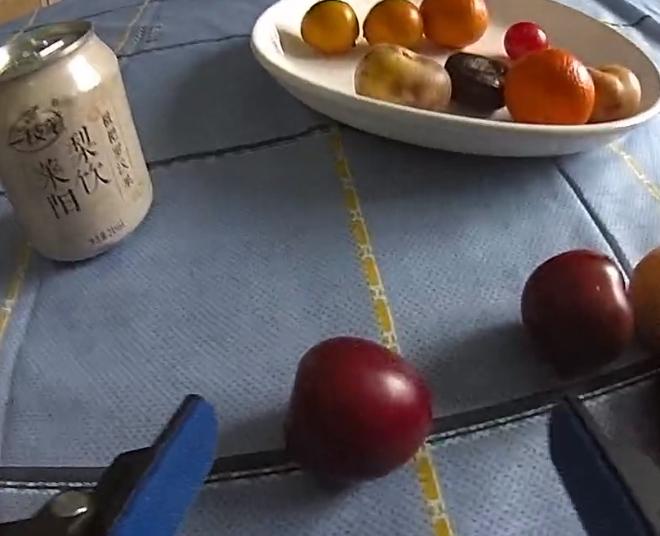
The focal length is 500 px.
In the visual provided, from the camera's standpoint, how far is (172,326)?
0.181 m

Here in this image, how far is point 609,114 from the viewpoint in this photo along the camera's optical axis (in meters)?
0.226

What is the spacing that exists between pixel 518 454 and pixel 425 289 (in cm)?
7.2

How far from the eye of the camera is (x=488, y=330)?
17.2 cm

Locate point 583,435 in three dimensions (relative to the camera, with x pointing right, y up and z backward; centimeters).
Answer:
(5.2, -3.5, -9.0)

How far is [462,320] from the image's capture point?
0.176 meters

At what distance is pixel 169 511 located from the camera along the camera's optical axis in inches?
3.29

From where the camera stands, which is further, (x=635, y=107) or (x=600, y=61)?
(x=600, y=61)

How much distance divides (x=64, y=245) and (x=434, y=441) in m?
0.166

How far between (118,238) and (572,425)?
0.187m

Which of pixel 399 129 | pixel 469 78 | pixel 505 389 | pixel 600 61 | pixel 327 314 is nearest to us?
pixel 505 389

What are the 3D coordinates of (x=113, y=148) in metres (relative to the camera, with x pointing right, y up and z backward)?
(-0.087, 0.047, -0.184)

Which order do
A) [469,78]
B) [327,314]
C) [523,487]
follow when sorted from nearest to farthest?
1. [523,487]
2. [327,314]
3. [469,78]

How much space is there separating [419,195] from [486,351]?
3.31 inches

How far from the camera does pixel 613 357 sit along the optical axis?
0.475ft

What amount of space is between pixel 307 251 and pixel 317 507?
0.337 feet

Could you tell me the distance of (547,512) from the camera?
0.408ft

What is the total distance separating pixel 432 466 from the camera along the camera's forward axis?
139mm

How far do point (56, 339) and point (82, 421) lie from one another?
41 mm

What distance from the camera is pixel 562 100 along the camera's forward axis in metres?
0.208

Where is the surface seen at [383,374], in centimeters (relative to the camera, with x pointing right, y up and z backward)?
(1.3, -2.7, -12.4)

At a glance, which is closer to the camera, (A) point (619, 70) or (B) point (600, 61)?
(A) point (619, 70)

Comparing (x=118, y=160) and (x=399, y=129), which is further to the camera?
(x=399, y=129)
